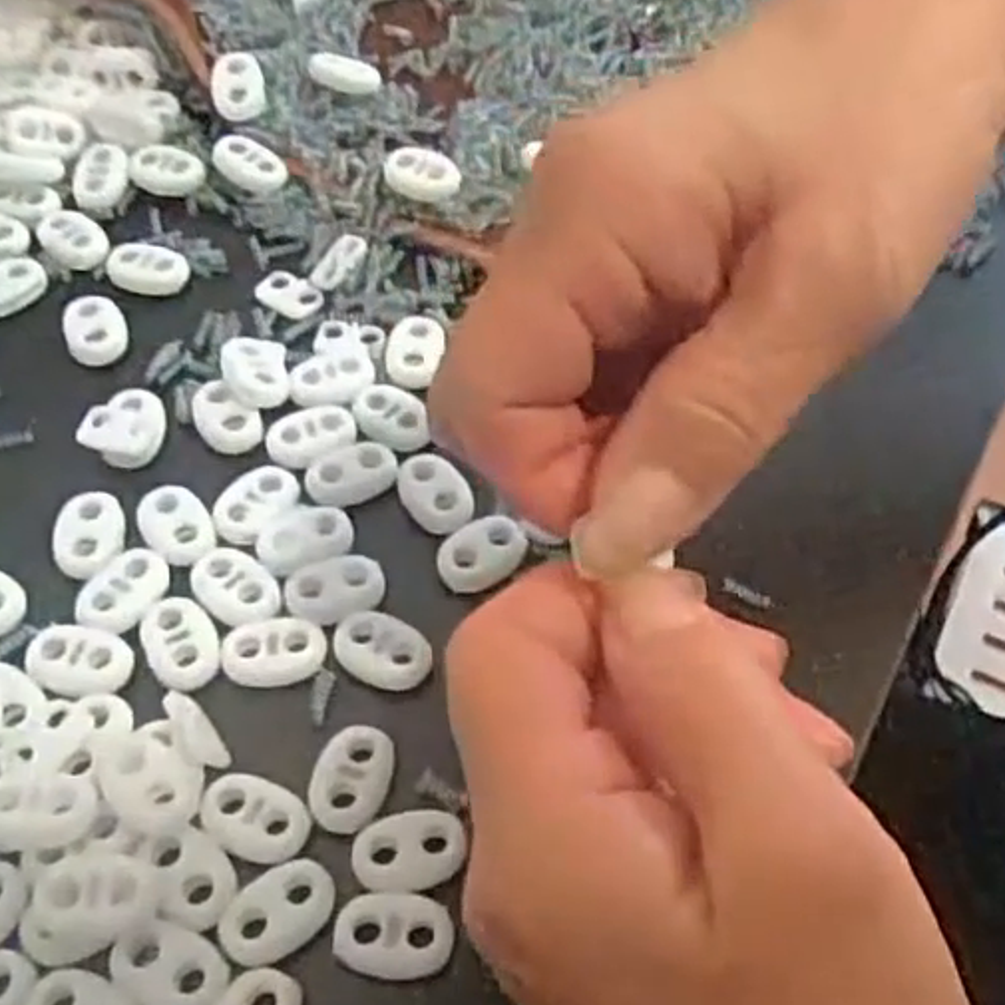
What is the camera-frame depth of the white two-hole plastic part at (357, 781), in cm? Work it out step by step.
Opposite edges: (353, 725), (353, 836)
True size parallel to the image plane ~ 2.3 cm
Apparent size = 836 - 725 = 111 px
Focal length ~ 1200 px
Distance = focal length * true size / apparent size = 1200 * 2.3 / 111 = 24.9 cm
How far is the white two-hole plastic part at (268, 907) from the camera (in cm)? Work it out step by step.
Opposite edges: (223, 951), (332, 878)
True size parallel to the image plane ~ 2.5 cm
Apparent size = sqrt((332 - 223)**2 + (951 - 878)**2) = 131 px
Distance = focal length * true size / apparent size = 1200 * 2.5 / 131 = 22.9 cm
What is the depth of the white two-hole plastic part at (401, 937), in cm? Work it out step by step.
Opposite edges: (331, 937), (455, 937)
True size parallel to the image plane ~ 2.4 cm
Apparent size = 455 - 331 = 124 px
Distance = focal length * true size / apparent size = 1200 * 2.4 / 124 = 23.2 cm
